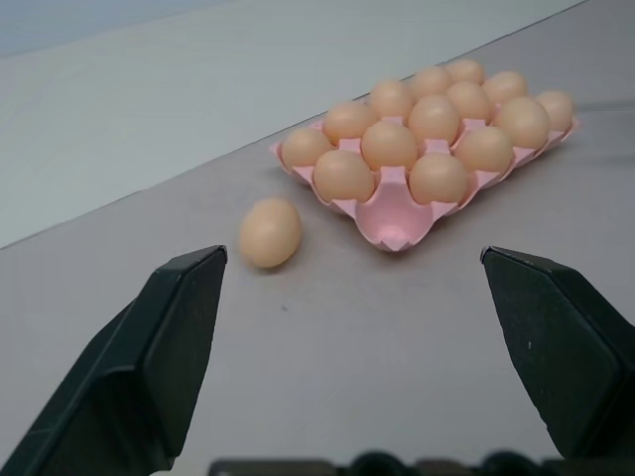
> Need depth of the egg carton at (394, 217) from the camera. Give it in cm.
The camera is 25.6 centimetres from the egg carton at (394, 217).
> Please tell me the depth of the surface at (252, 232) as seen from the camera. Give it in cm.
Roughly 23.7 centimetres.
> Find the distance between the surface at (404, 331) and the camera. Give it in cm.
Roughly 21.7 centimetres.
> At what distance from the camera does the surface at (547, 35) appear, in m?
I'd estimate 0.492 metres.
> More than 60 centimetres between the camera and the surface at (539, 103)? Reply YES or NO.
NO.
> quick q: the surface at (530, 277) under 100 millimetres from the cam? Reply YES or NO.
YES.
